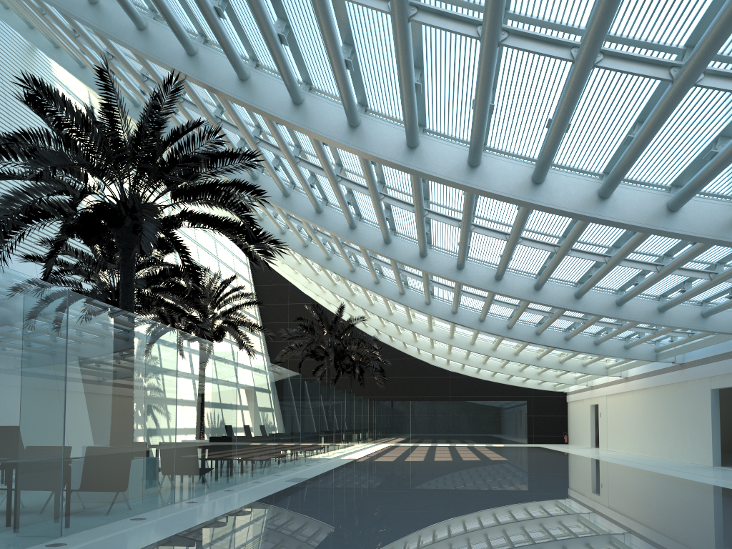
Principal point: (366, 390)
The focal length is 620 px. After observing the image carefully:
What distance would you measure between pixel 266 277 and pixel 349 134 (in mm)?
33009

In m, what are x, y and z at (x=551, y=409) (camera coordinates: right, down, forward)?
(11.58, 1.22, 38.89)

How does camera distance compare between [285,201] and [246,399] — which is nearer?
[246,399]

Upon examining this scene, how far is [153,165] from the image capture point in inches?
360

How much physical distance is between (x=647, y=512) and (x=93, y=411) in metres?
7.55

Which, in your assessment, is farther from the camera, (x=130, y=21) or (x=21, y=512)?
(x=130, y=21)

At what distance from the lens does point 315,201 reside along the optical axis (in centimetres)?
1492

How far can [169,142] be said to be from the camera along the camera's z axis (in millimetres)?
10796

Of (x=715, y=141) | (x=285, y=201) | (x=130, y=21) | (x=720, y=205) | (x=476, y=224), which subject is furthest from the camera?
(x=285, y=201)

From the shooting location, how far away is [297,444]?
57.6ft

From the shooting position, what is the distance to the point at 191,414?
1004cm

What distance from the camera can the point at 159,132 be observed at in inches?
379

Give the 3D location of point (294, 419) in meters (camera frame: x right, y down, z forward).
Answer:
(-1.96, 0.79, 17.21)

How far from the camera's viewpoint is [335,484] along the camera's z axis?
12986 mm

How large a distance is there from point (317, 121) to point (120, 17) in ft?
12.2

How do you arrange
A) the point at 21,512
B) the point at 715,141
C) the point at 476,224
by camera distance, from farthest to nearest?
the point at 476,224
the point at 715,141
the point at 21,512

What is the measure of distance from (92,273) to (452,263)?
30.8ft

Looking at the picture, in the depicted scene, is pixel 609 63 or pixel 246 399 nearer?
pixel 609 63

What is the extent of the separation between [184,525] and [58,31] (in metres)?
12.7

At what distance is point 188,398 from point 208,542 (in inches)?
152

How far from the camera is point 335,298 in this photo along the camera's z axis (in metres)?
33.4

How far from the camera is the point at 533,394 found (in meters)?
39.1

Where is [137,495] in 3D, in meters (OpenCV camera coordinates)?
(-3.02, 1.38, 8.25)
